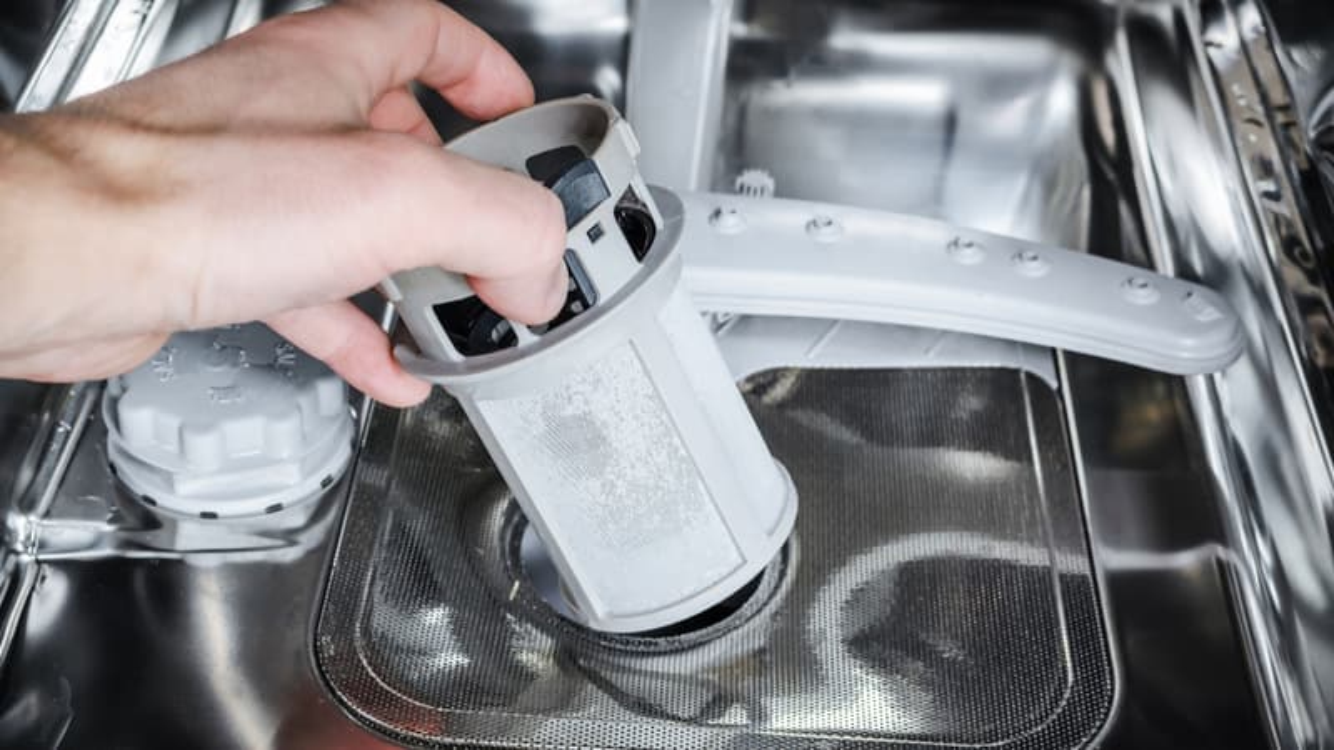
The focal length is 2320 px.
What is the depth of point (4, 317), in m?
0.511
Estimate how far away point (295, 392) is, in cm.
67.6
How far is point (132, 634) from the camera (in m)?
0.646
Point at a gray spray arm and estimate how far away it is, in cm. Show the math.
Position in the image: (939, 279)
Opposite edges: (669, 234), (1239, 334)
Apparent span = sqrt((1239 - 669)**2 + (334 - 234)**2) = 579 px
Real span ~ 17.2 cm
Distance from the camera = focal length * real span / apparent span = 2320 * 17.2 / 579 = 68.9 cm
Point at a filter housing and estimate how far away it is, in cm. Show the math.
Position in the image: (609, 392)
Opposite edges: (509, 117), (684, 617)
Apparent span = sqrt((684 - 509)**2 + (617 - 117)**2) = 530 px
Real span ~ 13.5 cm
Distance from the camera = focal length * real span / apparent span = 2320 * 13.5 / 530 = 59.1 cm
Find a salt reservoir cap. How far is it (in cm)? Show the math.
Position in the image: (227, 424)
Opposite edges: (107, 427), (351, 422)
Apparent span = sqrt((351 - 107)**2 + (427 - 422)**2) = 244 px
Real span ~ 7.1 cm
Distance from the camera = focal length * real span / apparent span = 2320 * 7.1 / 244 = 67.5 cm
